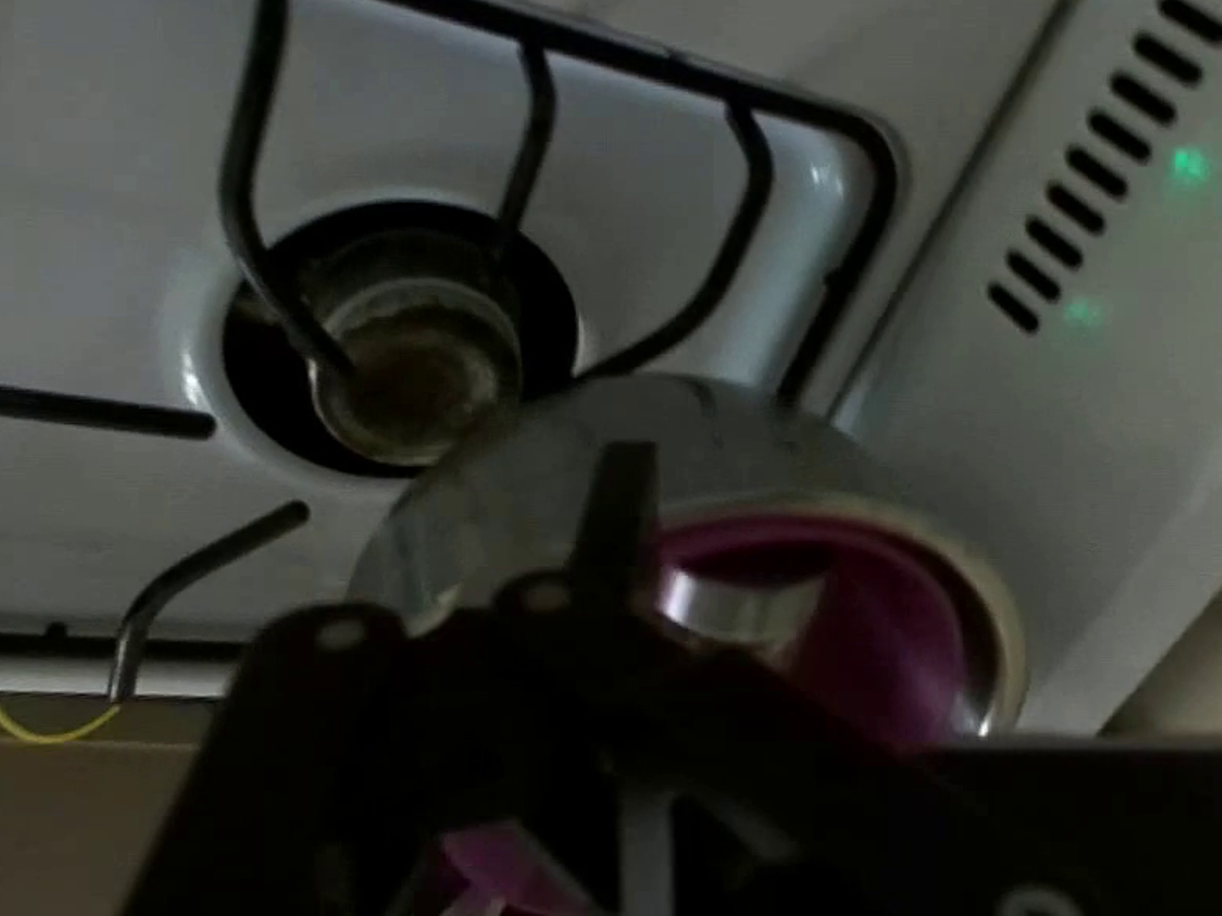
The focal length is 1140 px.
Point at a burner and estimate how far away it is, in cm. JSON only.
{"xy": [450, 325], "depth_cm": 32.4}
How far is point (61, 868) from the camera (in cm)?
136.1
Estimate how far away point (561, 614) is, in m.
0.112
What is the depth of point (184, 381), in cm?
32.7
